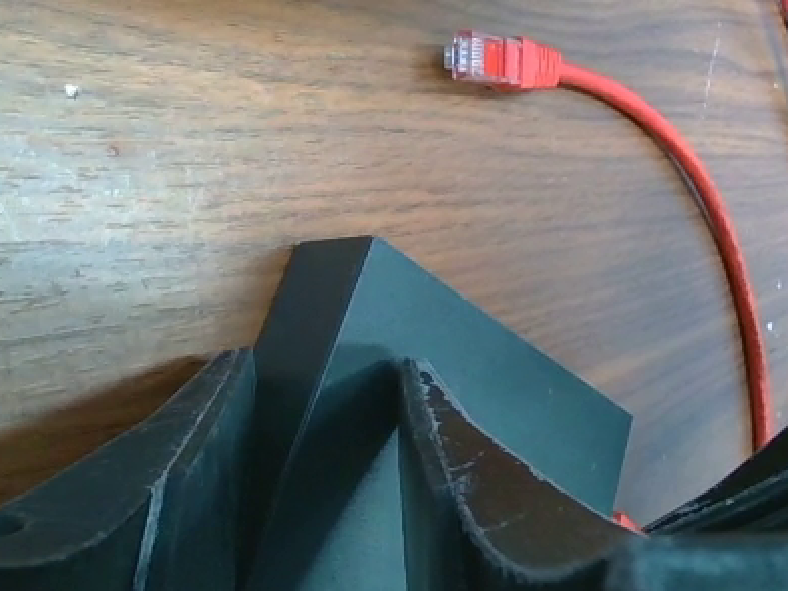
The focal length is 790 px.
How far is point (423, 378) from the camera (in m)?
0.130
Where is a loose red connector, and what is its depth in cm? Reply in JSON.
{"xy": [497, 61], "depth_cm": 20.0}
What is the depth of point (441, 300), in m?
0.157
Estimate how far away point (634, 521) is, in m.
0.246
